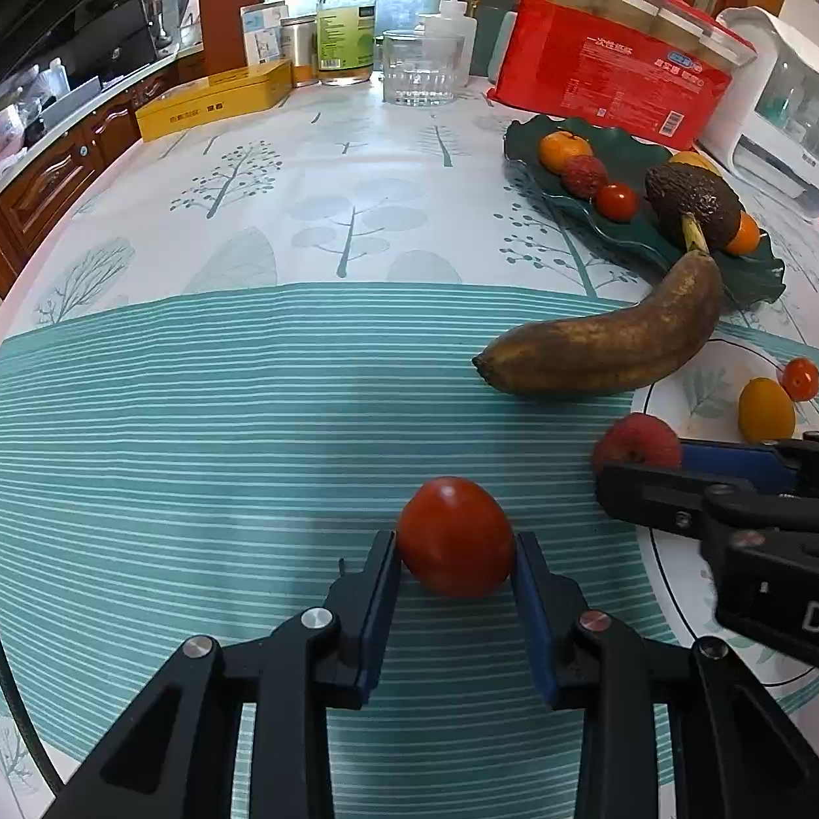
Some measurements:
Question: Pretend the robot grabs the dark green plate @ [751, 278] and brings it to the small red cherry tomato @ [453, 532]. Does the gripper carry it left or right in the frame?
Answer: Left.

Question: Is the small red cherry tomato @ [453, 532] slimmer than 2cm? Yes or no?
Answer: No.

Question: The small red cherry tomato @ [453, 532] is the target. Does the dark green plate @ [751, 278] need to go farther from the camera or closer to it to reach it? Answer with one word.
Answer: Closer.

